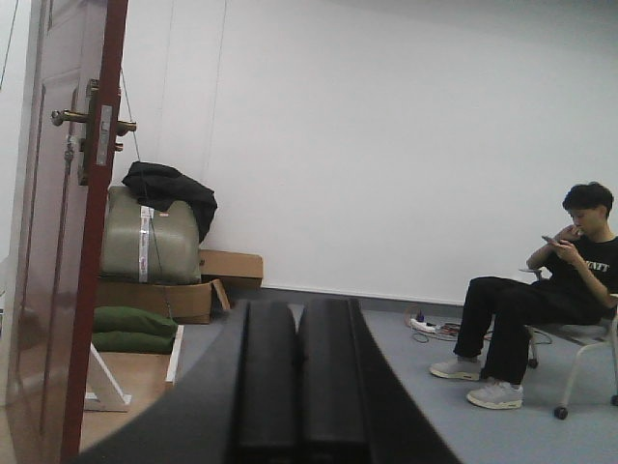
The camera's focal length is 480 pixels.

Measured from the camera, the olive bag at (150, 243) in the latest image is two hundred ninety centimetres away.
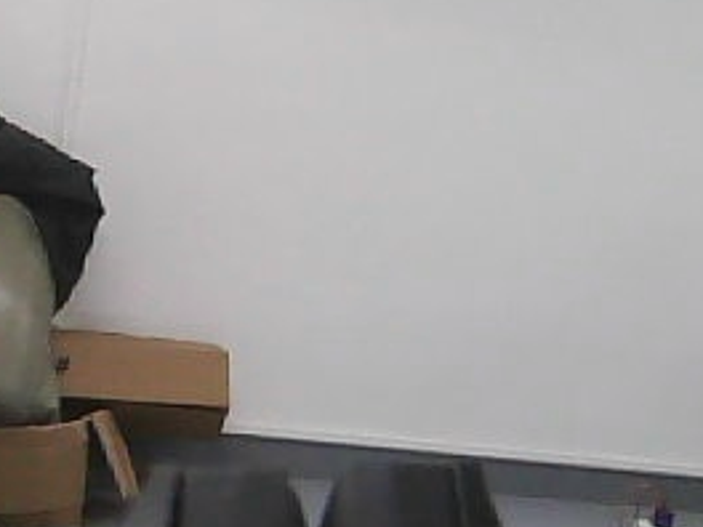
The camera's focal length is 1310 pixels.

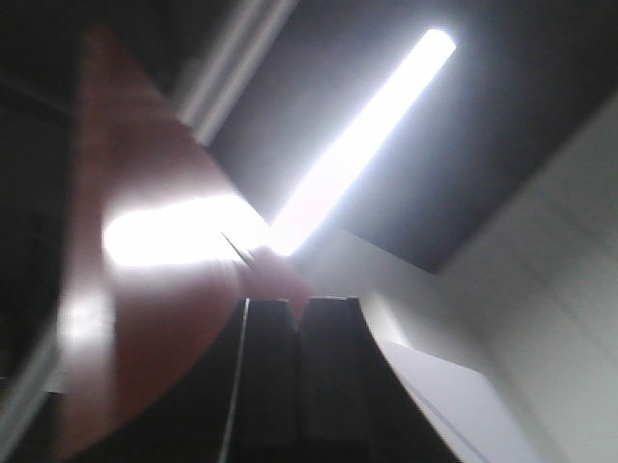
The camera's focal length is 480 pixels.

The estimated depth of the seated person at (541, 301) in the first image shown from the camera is two hundred forty-five centimetres.
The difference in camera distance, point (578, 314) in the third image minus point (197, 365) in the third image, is two hundred eleven centimetres.
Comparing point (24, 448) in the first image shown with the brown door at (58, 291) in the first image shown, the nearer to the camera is the brown door at (58, 291) in the first image shown.
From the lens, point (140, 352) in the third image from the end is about two hundred forty-four centimetres away.
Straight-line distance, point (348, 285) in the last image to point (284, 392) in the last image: two hundred fifteen centimetres.
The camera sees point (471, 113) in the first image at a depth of three hundred seventy-six centimetres.
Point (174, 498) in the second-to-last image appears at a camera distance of eleven centimetres.
